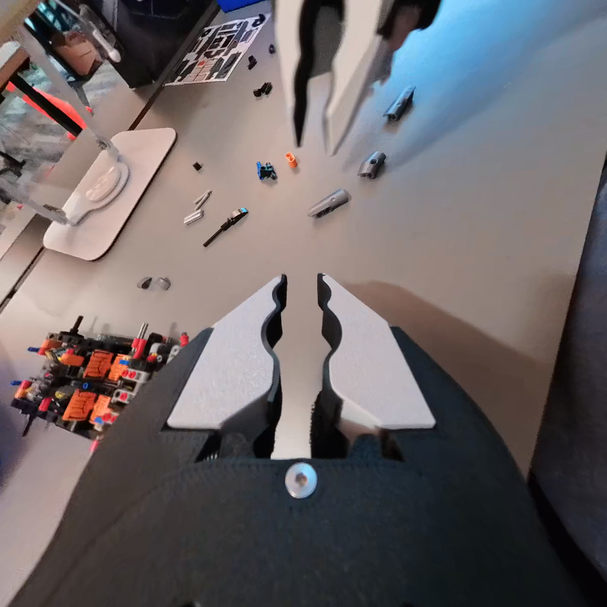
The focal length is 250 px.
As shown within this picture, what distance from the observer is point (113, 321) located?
276 millimetres

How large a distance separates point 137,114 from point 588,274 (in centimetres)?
62.2

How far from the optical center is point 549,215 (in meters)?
0.171

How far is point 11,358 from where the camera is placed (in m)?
0.312

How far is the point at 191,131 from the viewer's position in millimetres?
362

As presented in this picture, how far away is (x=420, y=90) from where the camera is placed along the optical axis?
24.7 centimetres

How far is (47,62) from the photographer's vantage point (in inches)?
11.44

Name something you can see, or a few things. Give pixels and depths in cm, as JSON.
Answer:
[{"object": "grey desk", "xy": [443, 246], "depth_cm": 18.7}, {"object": "half-built lego model", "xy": [88, 377], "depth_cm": 21.6}]

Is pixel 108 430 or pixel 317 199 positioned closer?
pixel 108 430

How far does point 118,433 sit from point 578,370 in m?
0.198

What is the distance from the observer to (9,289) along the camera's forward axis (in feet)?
1.225

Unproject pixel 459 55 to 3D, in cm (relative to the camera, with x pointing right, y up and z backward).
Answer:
(15.0, 23.9, -24.6)

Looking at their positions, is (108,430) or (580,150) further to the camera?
(580,150)

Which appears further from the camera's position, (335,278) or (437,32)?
(437,32)

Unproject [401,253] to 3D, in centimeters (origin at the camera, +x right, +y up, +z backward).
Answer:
(7.6, 3.9, -19.6)

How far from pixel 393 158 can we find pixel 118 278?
323 millimetres

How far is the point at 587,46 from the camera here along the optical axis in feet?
0.668

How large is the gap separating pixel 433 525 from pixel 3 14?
47.2 cm
